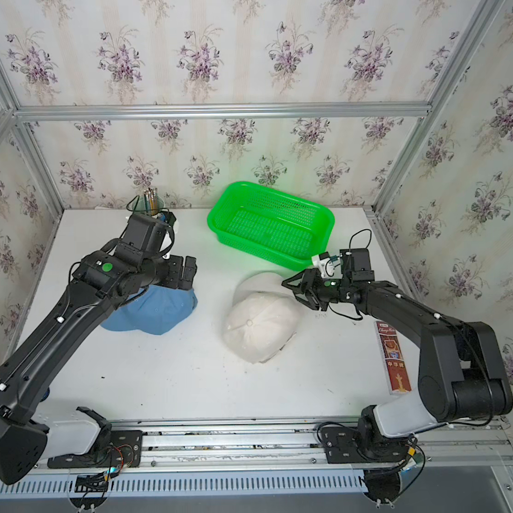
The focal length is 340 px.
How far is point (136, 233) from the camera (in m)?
0.539
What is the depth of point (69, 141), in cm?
106.6
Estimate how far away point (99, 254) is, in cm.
51.3
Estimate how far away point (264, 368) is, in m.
0.860
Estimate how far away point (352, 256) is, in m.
0.743
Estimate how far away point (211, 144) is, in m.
1.086
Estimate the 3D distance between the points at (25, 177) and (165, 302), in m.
0.618
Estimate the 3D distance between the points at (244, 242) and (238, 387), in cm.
41.2
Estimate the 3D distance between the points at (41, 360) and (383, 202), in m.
1.207
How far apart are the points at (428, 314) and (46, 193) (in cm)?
113.6
